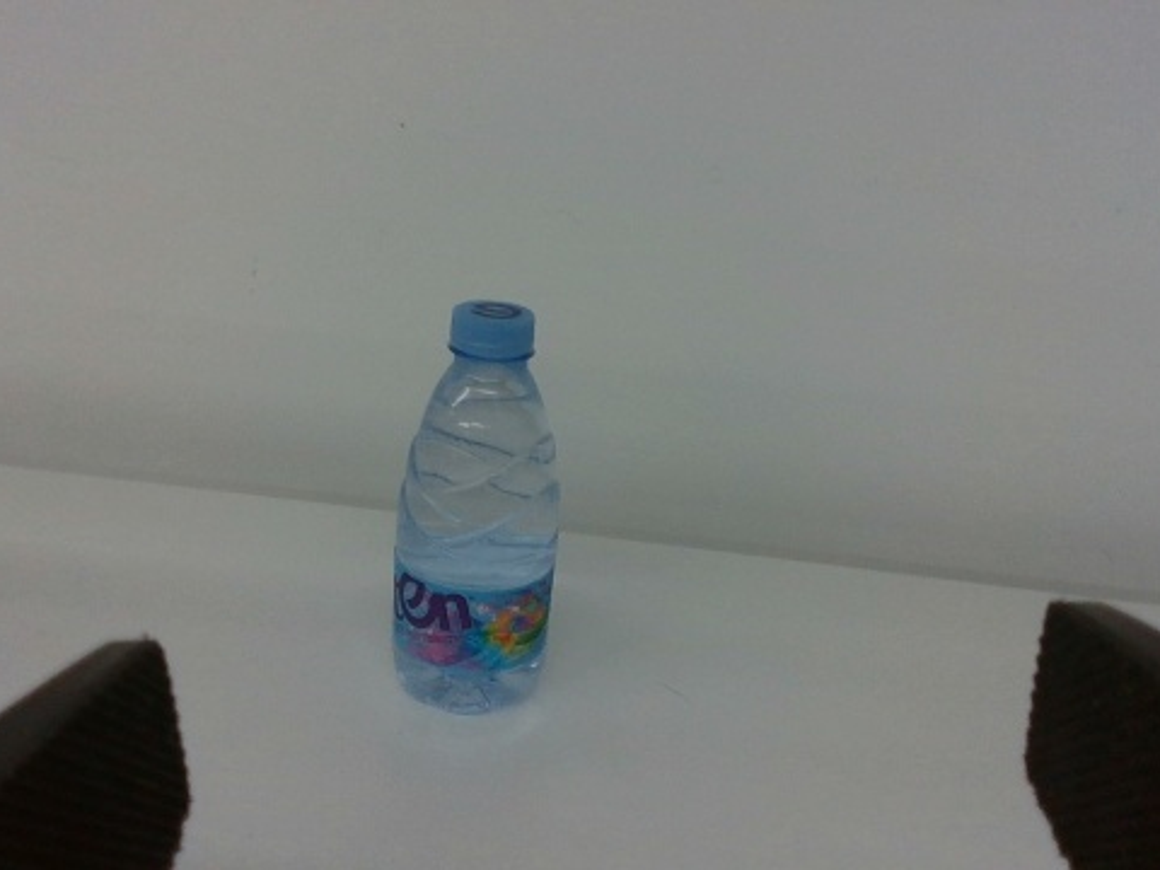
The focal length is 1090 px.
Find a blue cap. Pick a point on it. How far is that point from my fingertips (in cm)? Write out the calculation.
Where the fingertips would meet: at (617, 735), depth ≈ 11.9 cm
Blue cap: at (489, 327), depth ≈ 39.4 cm
Forward = object depth − fingertip depth = 39.4 − 11.9 = 27.5 cm
Right of the fingertips ≈ -2.9 cm
Down from the fingertips ≈ -7.3 cm
Straight-line distance = √(forward² + right² + down²) = √(27.5² + (-2.9)² + (-7.3)²) = 28.6 cm
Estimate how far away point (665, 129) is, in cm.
57.9
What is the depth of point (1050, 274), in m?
0.595
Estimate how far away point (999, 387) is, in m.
0.620
